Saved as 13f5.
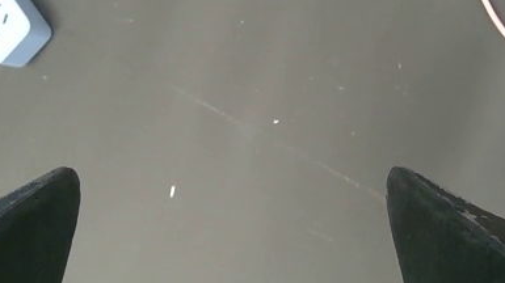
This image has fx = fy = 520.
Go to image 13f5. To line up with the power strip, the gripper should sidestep left.
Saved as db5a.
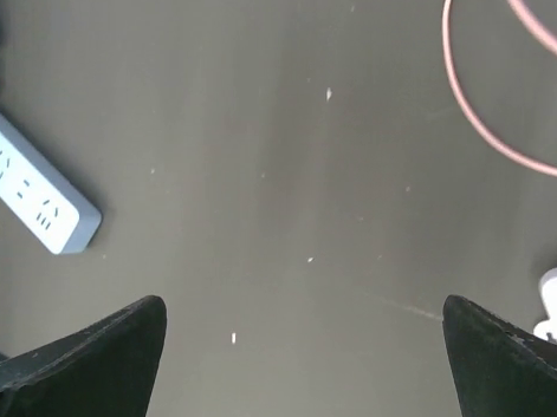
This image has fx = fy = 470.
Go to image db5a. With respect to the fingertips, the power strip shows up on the left side of the frame.
